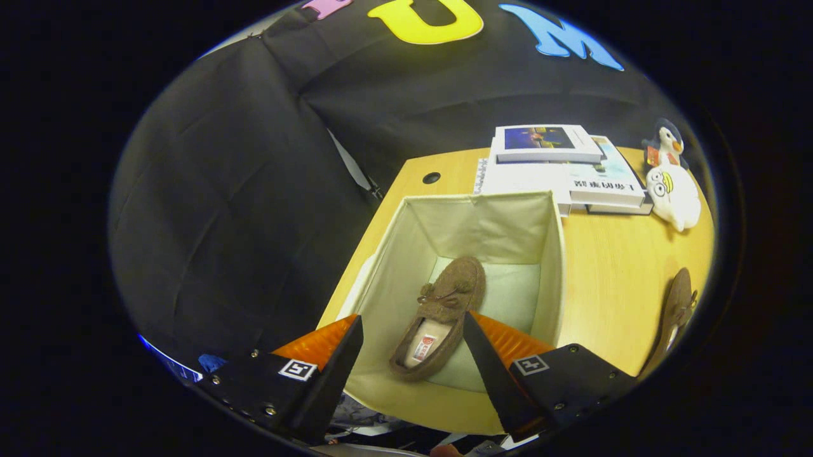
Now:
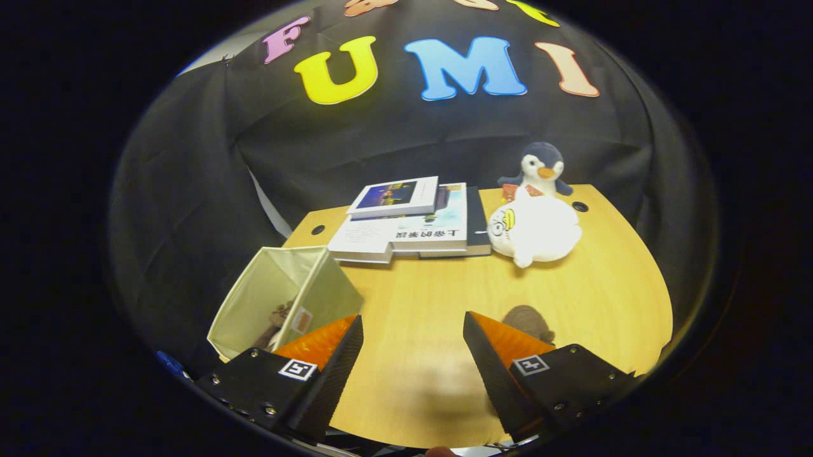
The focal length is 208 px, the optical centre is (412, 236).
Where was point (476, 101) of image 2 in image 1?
[589, 65]
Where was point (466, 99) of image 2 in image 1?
[579, 62]
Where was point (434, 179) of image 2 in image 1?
[579, 127]
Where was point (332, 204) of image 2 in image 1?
[439, 149]
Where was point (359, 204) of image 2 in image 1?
[506, 145]
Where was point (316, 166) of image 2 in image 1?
[417, 109]
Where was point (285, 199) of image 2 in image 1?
[373, 148]
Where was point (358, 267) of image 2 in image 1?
hidden
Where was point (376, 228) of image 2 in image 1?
[541, 174]
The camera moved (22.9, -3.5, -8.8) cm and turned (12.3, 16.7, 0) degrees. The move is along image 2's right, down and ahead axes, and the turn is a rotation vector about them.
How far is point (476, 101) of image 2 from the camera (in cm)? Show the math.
In image 1: (589, 65)
Lens distortion: too large to triangulate
Estimated depth: about 51.6 cm
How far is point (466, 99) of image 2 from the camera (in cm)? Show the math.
In image 1: (579, 62)
Lens distortion: too large to triangulate
Estimated depth: about 52.0 cm
